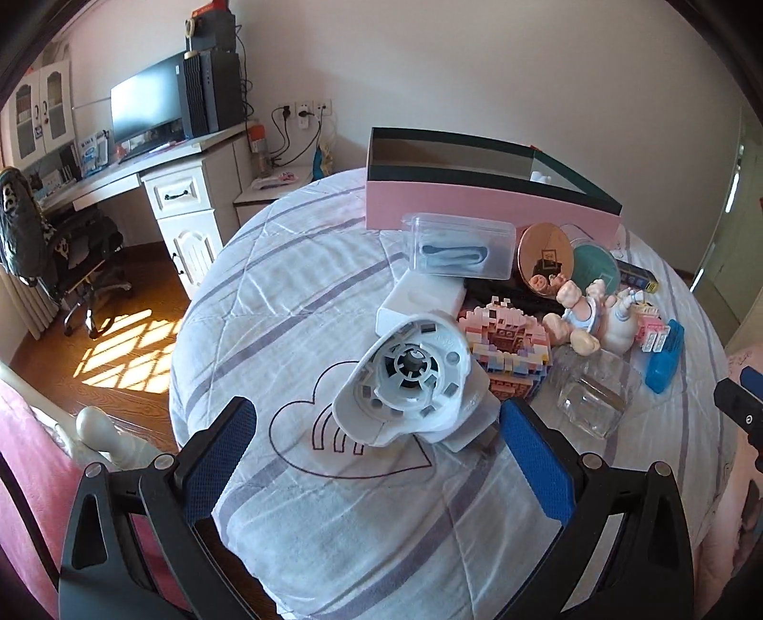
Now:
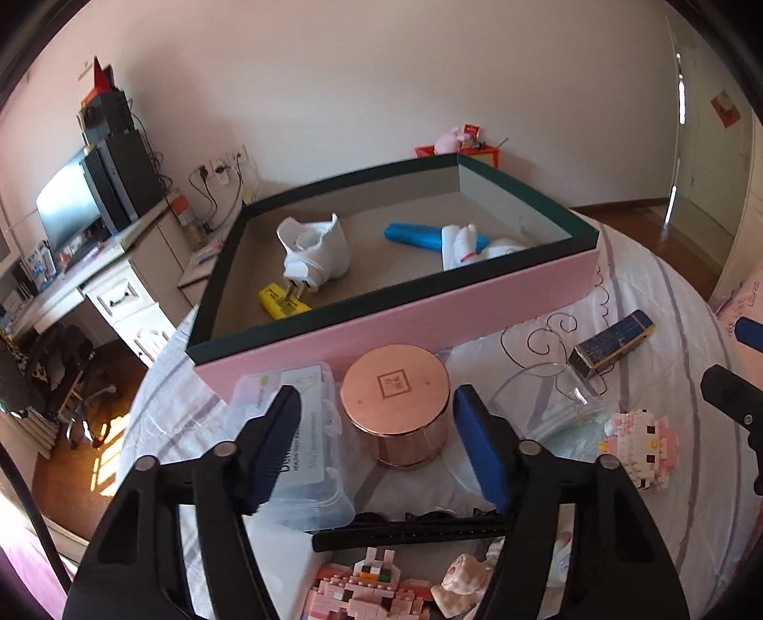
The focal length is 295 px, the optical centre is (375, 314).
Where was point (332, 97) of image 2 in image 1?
[423, 83]
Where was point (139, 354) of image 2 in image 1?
[173, 255]
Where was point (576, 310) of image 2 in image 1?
hidden
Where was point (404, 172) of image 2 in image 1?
[495, 148]
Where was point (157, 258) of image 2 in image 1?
[223, 171]
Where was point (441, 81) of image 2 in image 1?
[521, 100]
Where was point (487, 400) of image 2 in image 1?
hidden
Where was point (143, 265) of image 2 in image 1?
[211, 171]
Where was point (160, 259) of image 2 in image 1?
[226, 173]
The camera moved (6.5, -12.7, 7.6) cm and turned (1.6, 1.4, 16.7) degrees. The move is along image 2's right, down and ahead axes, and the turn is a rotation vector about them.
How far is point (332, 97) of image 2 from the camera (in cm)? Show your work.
In image 1: (423, 83)
Lens distortion: too large to triangulate
Depth ≈ 96.4 cm
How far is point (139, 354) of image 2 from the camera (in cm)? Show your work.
In image 1: (173, 255)
Lens distortion: too large to triangulate
Depth ≈ 90.8 cm
